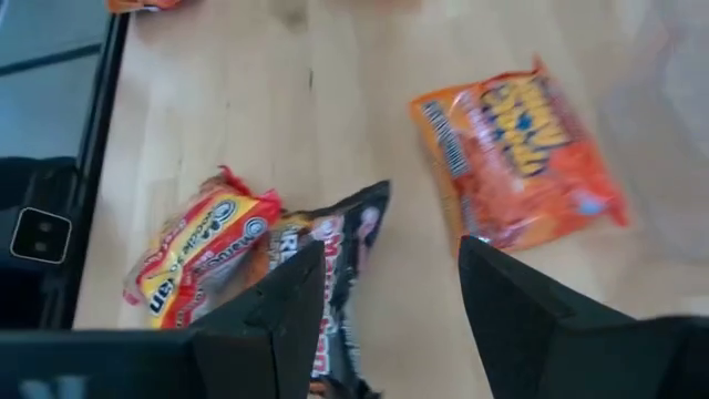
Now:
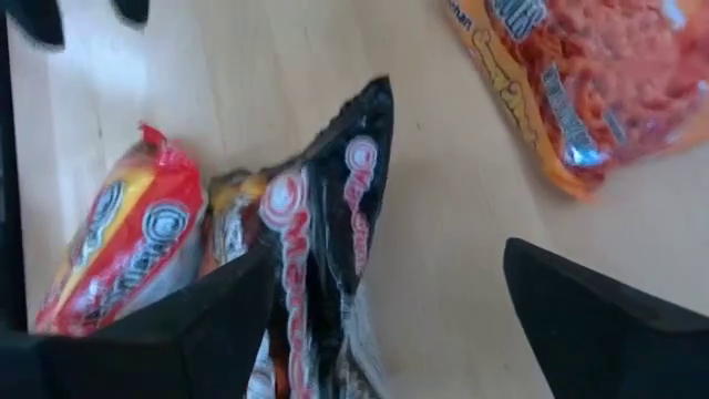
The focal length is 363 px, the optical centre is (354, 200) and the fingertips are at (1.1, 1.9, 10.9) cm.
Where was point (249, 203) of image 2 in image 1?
[302, 227]
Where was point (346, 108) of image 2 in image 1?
[363, 190]
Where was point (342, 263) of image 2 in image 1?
[355, 266]
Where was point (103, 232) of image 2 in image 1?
[222, 225]
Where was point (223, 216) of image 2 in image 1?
[279, 232]
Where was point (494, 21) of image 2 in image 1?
[446, 164]
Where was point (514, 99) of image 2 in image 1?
[450, 205]
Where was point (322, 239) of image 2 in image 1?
[347, 253]
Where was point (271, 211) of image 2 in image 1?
[321, 234]
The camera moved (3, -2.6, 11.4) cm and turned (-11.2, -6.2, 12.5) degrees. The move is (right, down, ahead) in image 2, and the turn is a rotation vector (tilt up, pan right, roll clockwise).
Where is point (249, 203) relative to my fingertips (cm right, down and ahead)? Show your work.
Match in image 1: (302, 227)
Lens distortion: small
With the camera's turn undone = (302, 227) rotated by (11.2, 6.2, -12.5) degrees = (341, 163)
Shift in x = 341 - 249 = 92 px
Pixels from centre = 341 - 354 = -13 px
Depth = (focal length * move right - pixels from centre * move ahead) / shift = (363 * 3 - (-13) * 11.4) / 92 = (1089 - (-148.2)) / 92 = 1237.2 / 92 = 13.4 cm
Right of the camera = (x - centre x) * depth / focal length = (249 - 354) * 13.4 / 363 = -3.9 cm
Down from the camera = (y - centre y) * depth / focal length = (203 - 200) * 13.4 / 363 = 0.1 cm
Offset = (right, down, depth) - fingertips = (-3.9, 0.1, 13.4) - (1.1, 1.9, 10.9) = (-5.0, -1.8, 2.5) cm
If I closed now, would that point be between the fingertips? no
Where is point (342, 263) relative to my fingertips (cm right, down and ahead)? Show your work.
Match in image 1: (355, 266)
Lens distortion: small
With the camera's turn undone = (355, 266) rotated by (11.2, 6.2, -12.5) degrees = (400, 189)
Shift in y = 189 - 263 = -74 px
Pixels from centre = 189 - 200 = -11 px
Depth = (focal length * move down - pixels from centre * move ahead) / shift = (363 * (-2.6) - (-11) * 11.4) / (-74) = (-943.8 - (-125.4)) / (-74) = -818.4 / (-74) = 11.1 cm
Right of the camera = (x - centre x) * depth / focal length = (342 - 354) * 11.1 / 363 = -0.4 cm
Down from the camera = (y - centre y) * depth / focal length = (263 - 200) * 11.1 / 363 = 1.9 cm
Offset = (right, down, depth) - fingertips = (-0.4, 1.9, 11.1) - (1.1, 1.9, 10.9) = (-1.5, 0.0, 0.2) cm
If I closed now, would that point be between the fingertips? yes
